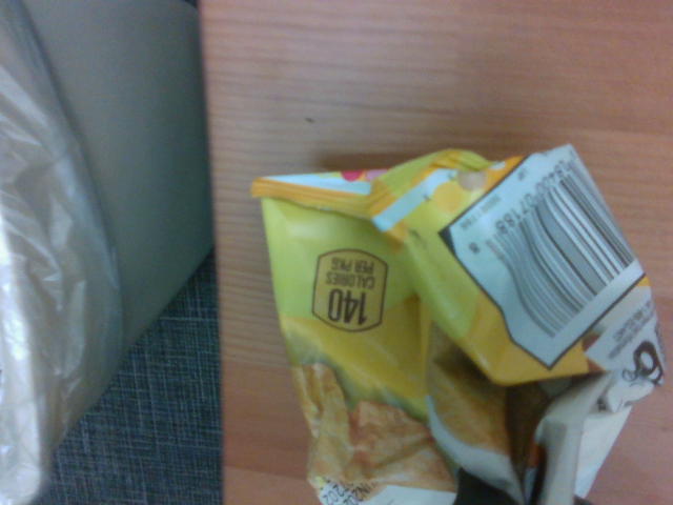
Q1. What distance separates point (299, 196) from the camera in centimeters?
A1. 15

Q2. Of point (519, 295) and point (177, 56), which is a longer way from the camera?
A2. point (177, 56)

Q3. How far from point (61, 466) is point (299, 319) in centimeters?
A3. 83

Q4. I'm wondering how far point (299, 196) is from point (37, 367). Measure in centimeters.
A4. 24

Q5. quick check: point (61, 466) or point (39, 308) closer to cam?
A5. point (39, 308)

